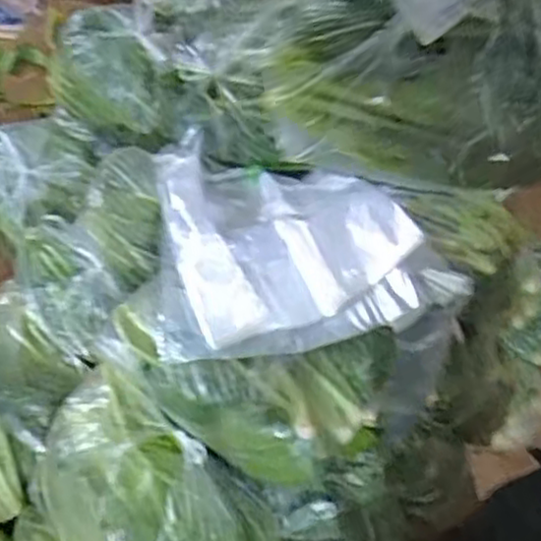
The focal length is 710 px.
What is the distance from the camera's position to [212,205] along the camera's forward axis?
1.259m

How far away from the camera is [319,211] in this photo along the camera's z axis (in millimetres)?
1155

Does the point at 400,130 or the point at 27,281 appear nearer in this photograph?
the point at 400,130

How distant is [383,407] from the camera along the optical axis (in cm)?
104.6

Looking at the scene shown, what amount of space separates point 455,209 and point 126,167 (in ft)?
1.922

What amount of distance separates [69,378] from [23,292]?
0.902 feet

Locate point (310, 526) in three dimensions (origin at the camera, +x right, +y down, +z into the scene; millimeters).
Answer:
(57, 368, 1034)

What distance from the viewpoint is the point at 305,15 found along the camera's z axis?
72.4 cm

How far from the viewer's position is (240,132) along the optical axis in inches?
56.20

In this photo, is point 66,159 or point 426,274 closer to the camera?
point 426,274

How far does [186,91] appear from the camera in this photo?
4.730 feet

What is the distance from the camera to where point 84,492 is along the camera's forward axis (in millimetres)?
862

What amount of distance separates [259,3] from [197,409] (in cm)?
89.7

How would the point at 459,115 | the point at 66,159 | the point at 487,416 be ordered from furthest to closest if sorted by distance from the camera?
the point at 66,159, the point at 487,416, the point at 459,115

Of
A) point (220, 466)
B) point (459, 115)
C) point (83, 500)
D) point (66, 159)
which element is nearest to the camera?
point (459, 115)

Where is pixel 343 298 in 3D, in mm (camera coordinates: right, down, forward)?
(104, 40, 1014)

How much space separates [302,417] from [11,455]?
45.5 centimetres

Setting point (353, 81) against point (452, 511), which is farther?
point (452, 511)

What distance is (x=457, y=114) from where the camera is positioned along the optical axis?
2.242ft

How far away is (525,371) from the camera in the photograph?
141.1 centimetres

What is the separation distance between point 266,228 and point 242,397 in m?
0.340

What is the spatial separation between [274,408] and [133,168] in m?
0.578

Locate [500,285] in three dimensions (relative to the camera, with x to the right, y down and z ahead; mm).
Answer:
(398, 26, 1232)
